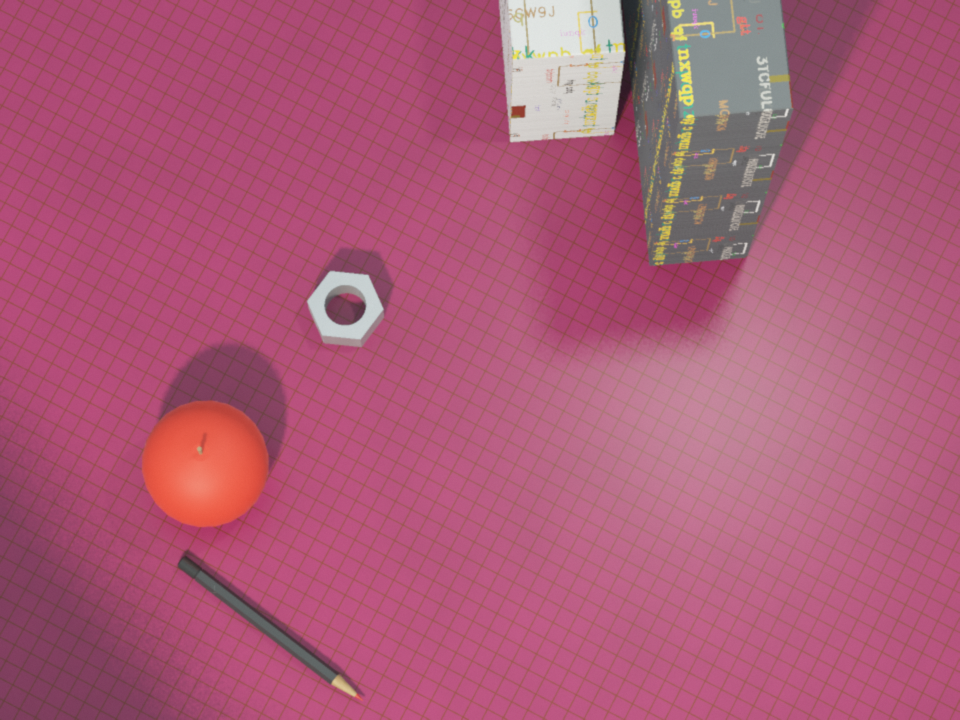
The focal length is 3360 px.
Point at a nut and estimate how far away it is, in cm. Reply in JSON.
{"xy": [338, 287], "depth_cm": 195.4}
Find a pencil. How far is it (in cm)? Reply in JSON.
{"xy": [265, 625], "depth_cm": 192.0}
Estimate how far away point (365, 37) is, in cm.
200.6
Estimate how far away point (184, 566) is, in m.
1.927
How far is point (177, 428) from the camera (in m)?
1.890
